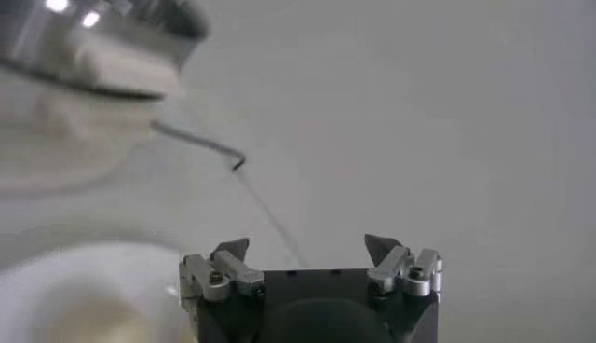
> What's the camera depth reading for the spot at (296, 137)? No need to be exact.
The spot at (296, 137) is at a depth of 0.55m.
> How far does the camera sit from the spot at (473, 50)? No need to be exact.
Relative to the camera, the spot at (473, 50) sits at a depth of 0.43m.
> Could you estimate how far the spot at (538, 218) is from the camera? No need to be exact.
The spot at (538, 218) lies at roughly 0.42m from the camera.
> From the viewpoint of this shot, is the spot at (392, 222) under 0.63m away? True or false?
true
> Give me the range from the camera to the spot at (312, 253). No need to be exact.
The spot at (312, 253) lies at roughly 0.57m from the camera.
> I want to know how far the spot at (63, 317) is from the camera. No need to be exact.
The range from the camera to the spot at (63, 317) is 0.26m.
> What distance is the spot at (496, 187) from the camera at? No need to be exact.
The spot at (496, 187) lies at roughly 0.44m from the camera.
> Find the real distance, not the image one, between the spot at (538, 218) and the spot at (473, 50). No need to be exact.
From the spot at (538, 218) to the spot at (473, 50) it is 0.25m.
